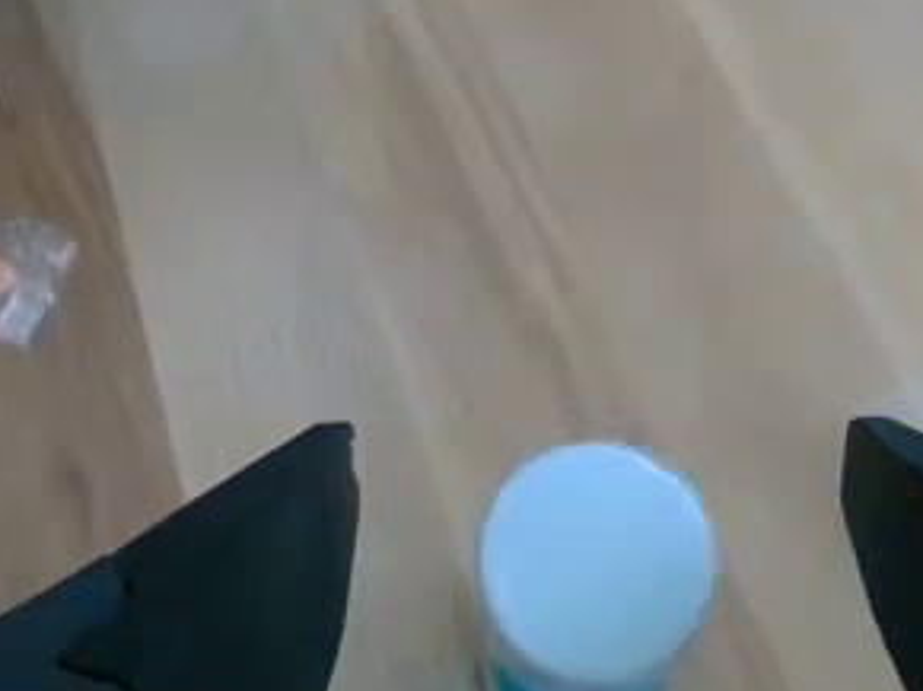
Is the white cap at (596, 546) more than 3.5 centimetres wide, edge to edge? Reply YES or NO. NO
